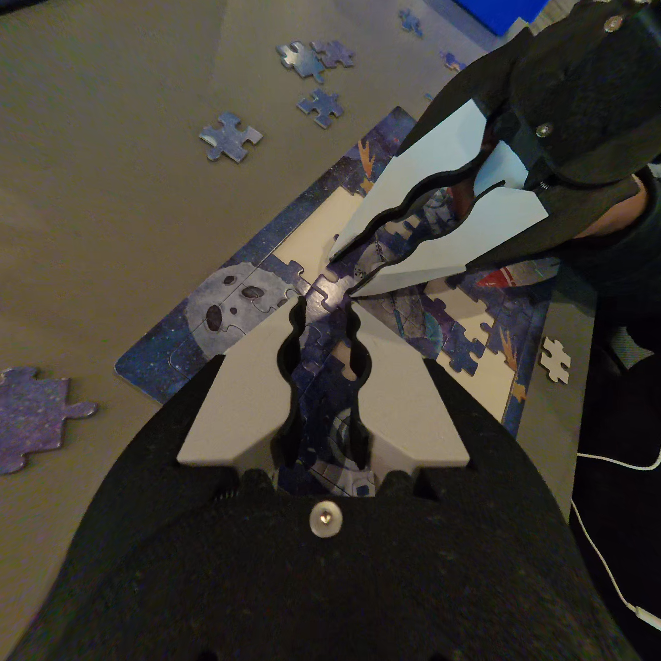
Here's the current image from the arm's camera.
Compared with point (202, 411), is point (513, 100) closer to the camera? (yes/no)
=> No.
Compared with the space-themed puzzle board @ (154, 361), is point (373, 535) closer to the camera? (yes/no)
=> Yes.
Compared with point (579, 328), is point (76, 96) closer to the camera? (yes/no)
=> Yes.
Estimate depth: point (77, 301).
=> 0.123 meters.
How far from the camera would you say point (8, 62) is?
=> 0.142 meters.
